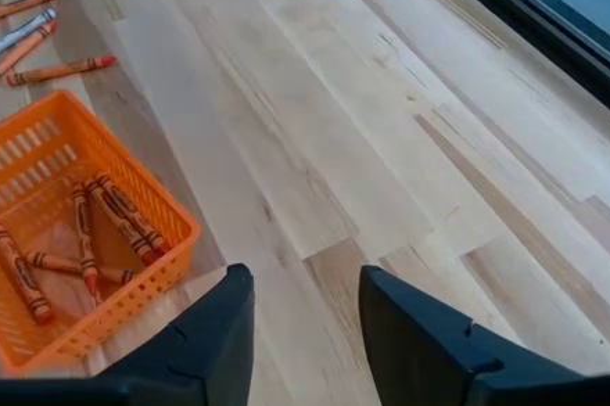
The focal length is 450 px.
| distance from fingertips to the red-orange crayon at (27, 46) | 407 mm |
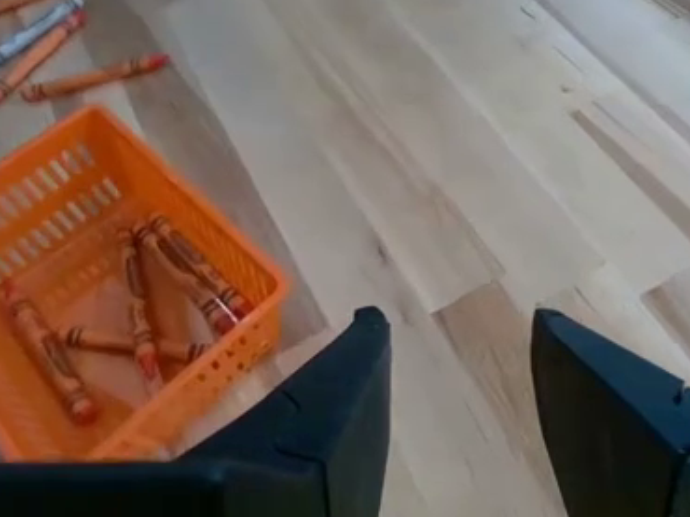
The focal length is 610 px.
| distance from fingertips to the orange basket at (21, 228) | 276 mm |
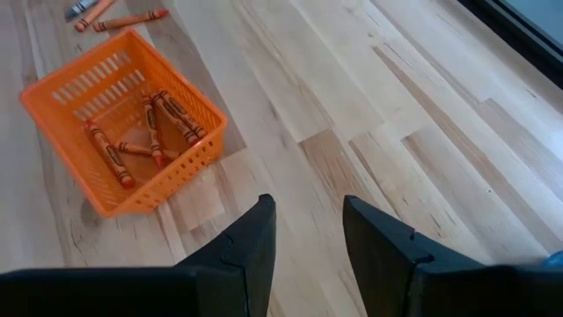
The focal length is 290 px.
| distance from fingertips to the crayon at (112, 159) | 236 mm |
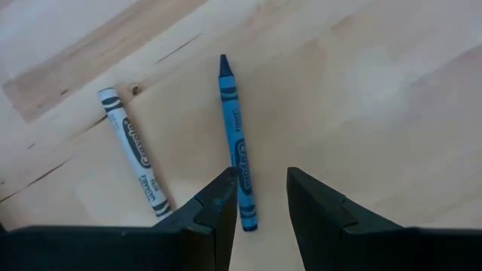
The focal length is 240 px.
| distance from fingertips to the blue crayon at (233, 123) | 31 mm |
